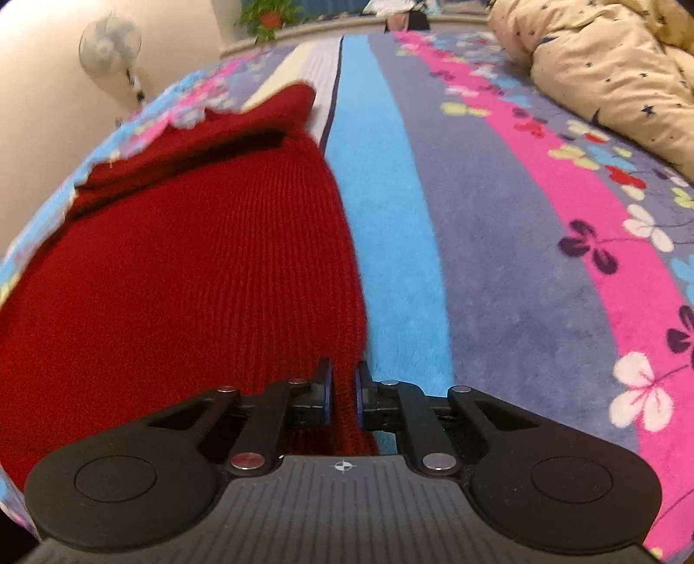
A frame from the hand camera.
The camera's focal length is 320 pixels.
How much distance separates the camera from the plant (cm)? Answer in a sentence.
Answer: The estimated depth of the plant from the camera is 148.9 cm.
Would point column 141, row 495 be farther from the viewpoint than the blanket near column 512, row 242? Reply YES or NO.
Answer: NO
